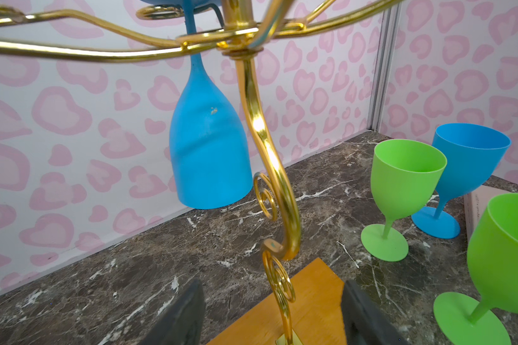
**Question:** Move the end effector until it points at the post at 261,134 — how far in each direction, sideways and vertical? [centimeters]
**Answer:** Left 0.3 centimetres and up 5.8 centimetres

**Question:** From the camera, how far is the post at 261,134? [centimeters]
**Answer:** ~9.6 centimetres

